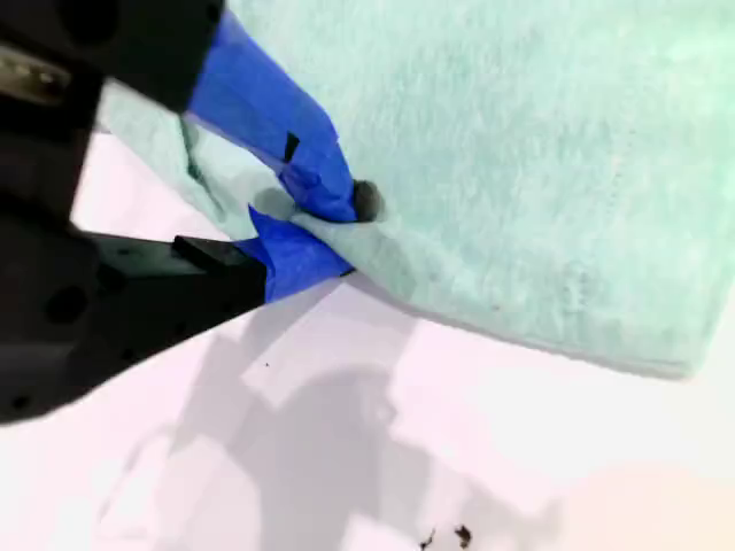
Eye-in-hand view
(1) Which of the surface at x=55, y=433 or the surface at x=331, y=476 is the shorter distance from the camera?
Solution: the surface at x=331, y=476
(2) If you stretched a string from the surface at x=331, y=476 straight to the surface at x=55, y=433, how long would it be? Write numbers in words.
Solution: one hundred eight millimetres
